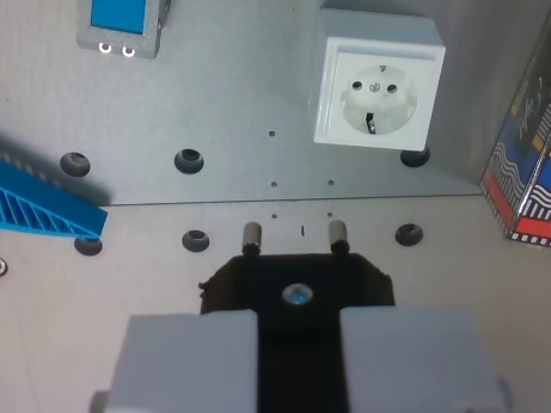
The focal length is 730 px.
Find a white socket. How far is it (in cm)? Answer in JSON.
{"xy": [383, 60], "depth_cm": 36.5}
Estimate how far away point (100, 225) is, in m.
0.44
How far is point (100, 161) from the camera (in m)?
0.45
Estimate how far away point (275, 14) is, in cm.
40.4
